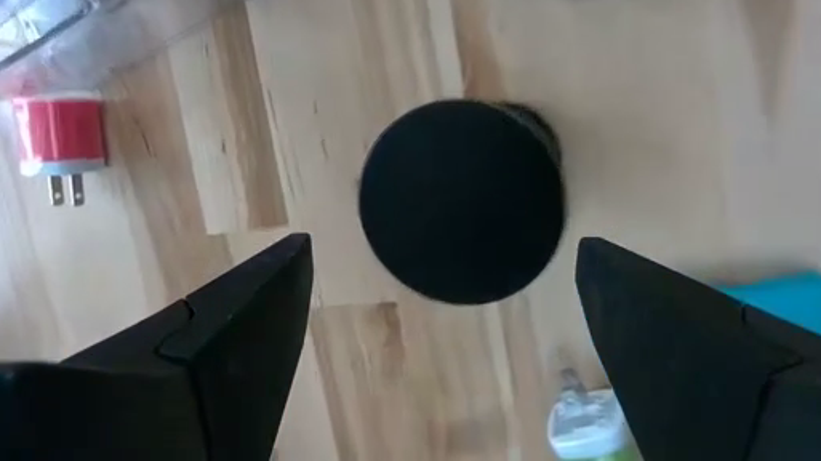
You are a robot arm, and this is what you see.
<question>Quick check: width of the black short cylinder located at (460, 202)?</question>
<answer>about 44 millimetres</answer>
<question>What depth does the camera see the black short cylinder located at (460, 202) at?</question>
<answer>about 112 millimetres</answer>
